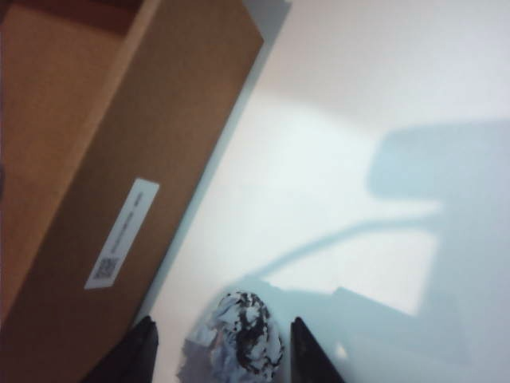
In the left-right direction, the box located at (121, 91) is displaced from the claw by 0.034 m to the left.
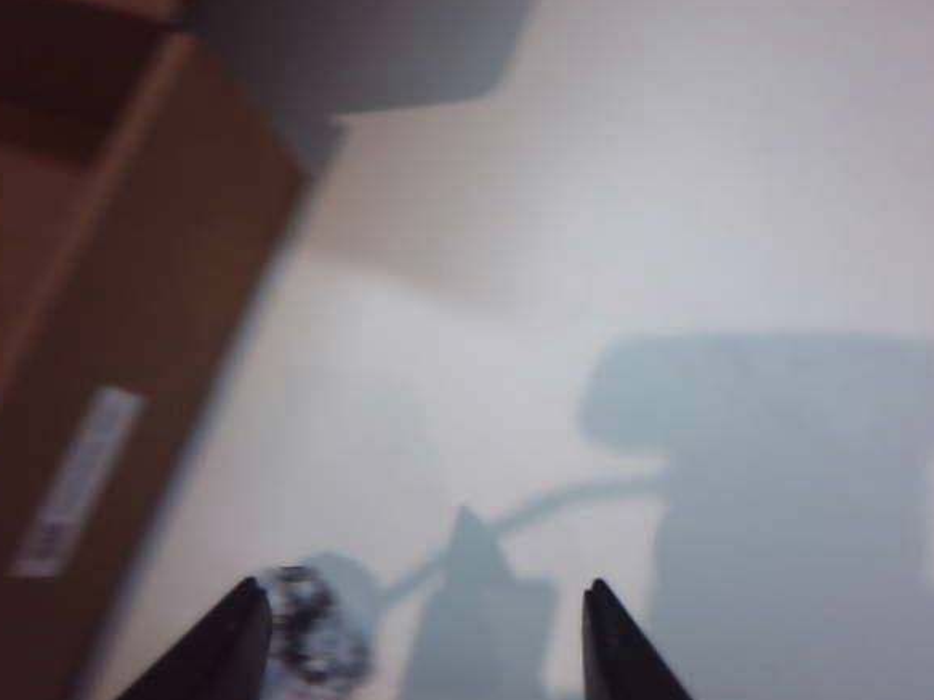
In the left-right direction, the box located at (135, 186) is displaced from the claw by 0.070 m to the left.
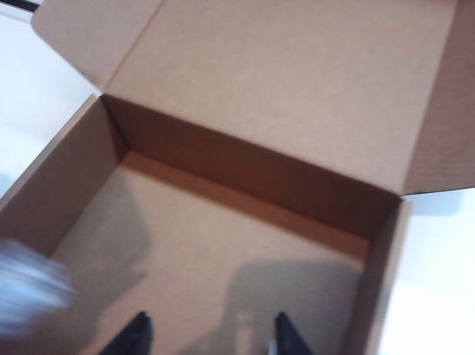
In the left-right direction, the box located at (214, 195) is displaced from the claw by 0.020 m to the left.
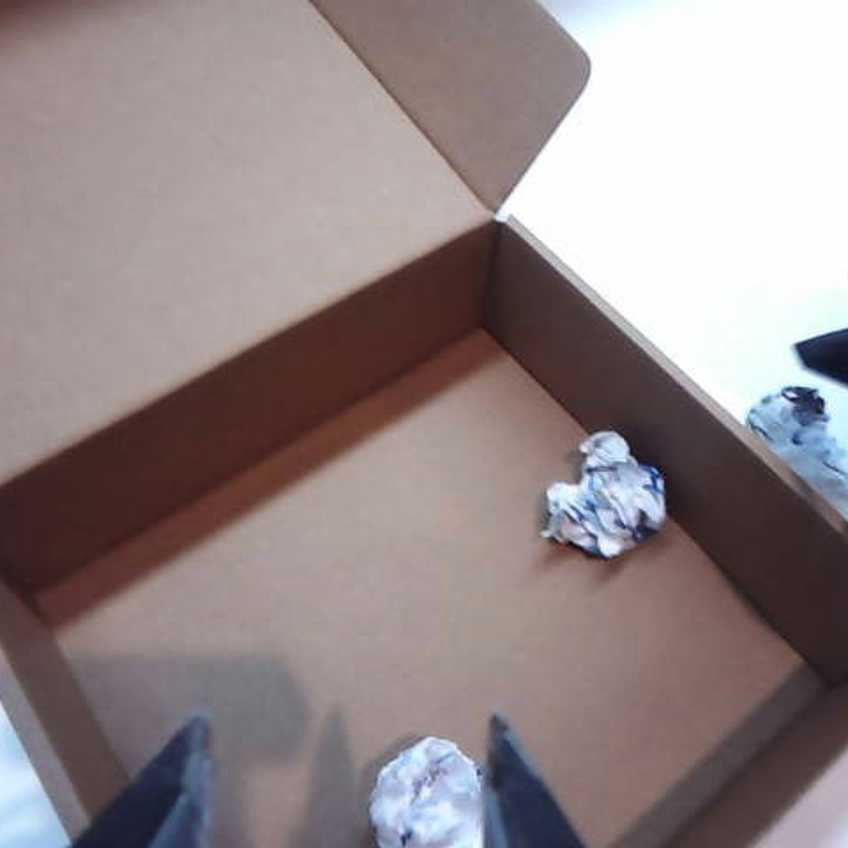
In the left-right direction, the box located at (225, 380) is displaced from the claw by 0.055 m to the left.
